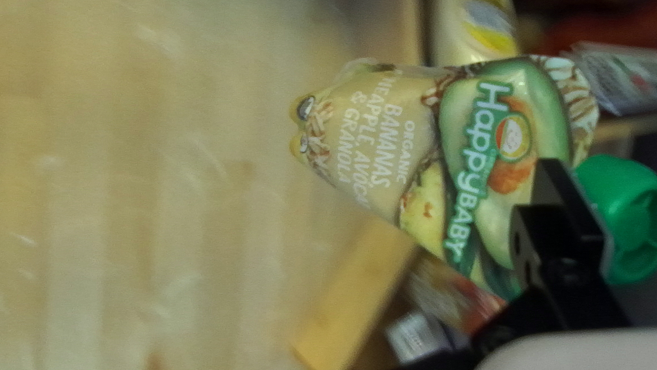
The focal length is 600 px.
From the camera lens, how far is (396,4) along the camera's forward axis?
0.351m

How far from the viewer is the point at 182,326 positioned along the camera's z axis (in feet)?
1.280

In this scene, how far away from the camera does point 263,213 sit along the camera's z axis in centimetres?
40.0

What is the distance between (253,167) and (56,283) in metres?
0.129

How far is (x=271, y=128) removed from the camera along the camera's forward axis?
15.31 inches

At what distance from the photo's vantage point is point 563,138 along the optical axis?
0.579 feet

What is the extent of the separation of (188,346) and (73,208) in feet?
0.381

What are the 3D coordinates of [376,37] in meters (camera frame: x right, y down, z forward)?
(0.031, -0.094, 0.378)

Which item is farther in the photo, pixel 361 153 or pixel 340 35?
pixel 340 35

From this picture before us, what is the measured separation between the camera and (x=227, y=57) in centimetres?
36.6

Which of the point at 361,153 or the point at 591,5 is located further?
the point at 591,5

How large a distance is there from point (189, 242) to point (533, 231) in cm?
28.3

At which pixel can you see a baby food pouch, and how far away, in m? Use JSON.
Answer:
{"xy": [502, 150], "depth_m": 0.180}

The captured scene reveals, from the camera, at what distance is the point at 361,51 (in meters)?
0.399

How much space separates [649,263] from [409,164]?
8.4 cm

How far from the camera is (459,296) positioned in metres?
0.386

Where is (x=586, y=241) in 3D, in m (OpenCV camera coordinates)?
(0.051, 0.011, 0.113)

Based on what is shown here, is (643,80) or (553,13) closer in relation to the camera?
(643,80)
